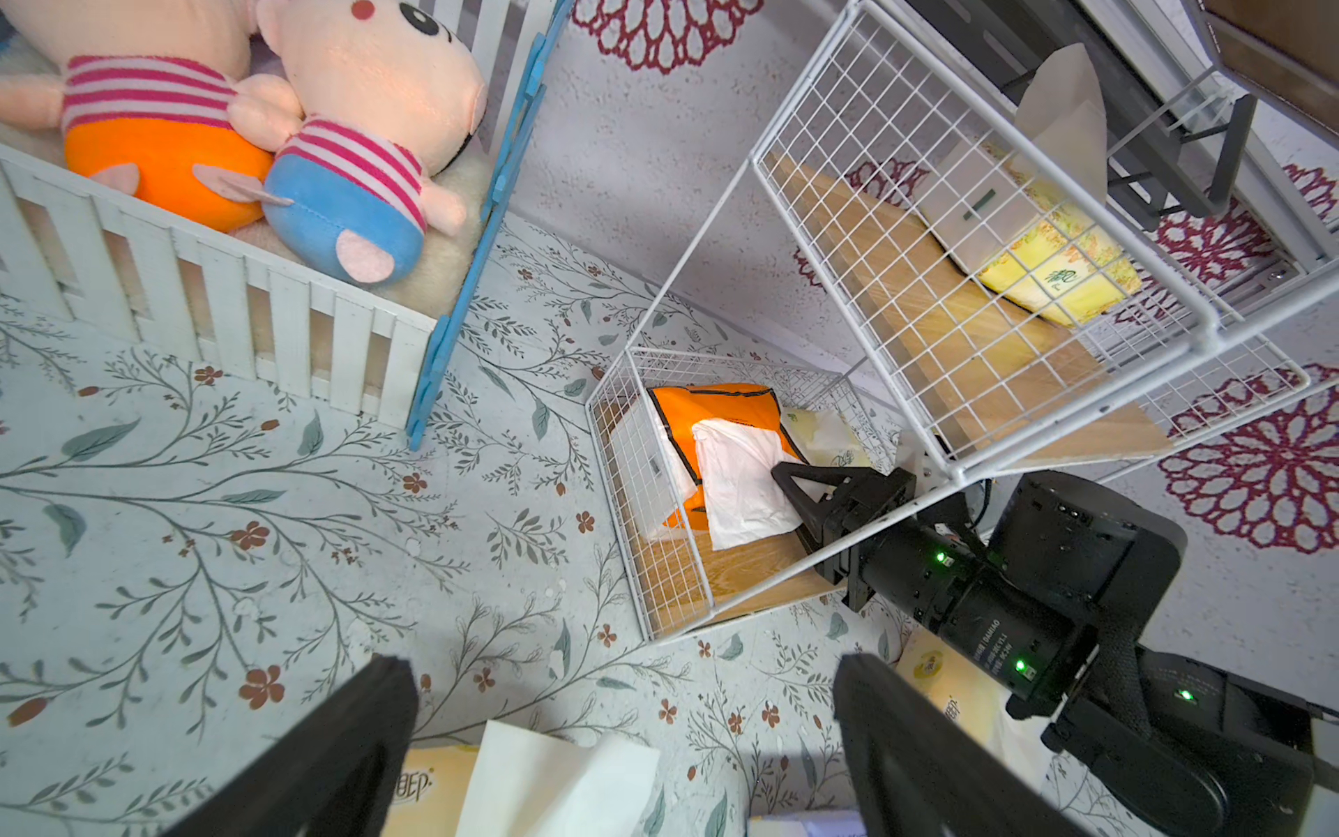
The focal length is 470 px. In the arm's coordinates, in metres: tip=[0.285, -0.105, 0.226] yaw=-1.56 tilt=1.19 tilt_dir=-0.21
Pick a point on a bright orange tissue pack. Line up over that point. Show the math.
Bright orange tissue pack: pixel (717, 410)
Where the gripper would land: (450, 752)
Offset right in the picture ≈ 0.152 m
Offset up in the picture ≈ 0.220 m
Picture right, in the arm's axes = (cos(yaw), sin(yaw)) = (cos(-1.56), sin(-1.56)) = (0.011, -1.000)
Picture up, in the arm's axes = (-sin(yaw), cos(yaw)) = (1.000, 0.011)
Move = offset right × picture right + offset up × picture up = 0.152 × (0.011, -1.000) + 0.220 × (1.000, 0.011) = (0.222, -0.150) m
Target = tip + move = (0.285, -0.105) + (0.222, -0.150) = (0.507, -0.255) m
Distance to move = √(0.222² + (-0.150)²) = 0.268 m
Lined up already (within 0.02 m)? 0.268 ≥ 0.02, so no
